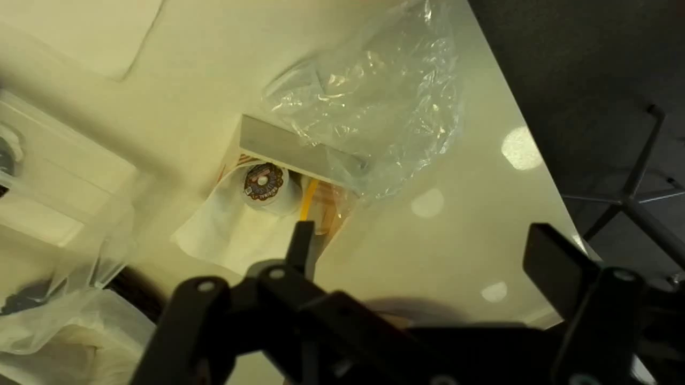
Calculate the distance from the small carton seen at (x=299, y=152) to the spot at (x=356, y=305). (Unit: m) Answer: roughly 0.295 meters
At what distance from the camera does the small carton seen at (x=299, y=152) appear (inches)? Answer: Depth: 14.9 inches.
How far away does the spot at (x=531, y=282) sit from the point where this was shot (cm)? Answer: Estimated at 62.8 centimeters.
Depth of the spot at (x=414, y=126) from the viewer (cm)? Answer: The camera is 38.7 centimeters from the spot at (x=414, y=126).
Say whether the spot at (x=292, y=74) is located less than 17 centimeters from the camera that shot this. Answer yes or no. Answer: no
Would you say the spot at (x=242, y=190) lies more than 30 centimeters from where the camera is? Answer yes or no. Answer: yes
